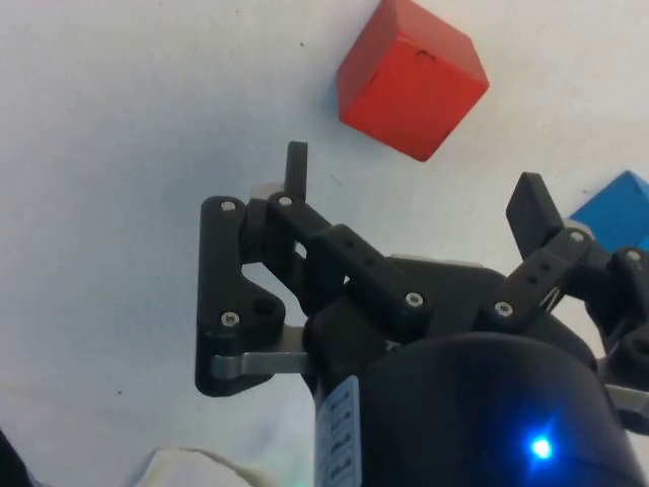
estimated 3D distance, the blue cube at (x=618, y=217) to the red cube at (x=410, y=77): 16.8 cm
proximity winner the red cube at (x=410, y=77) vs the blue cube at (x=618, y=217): the red cube
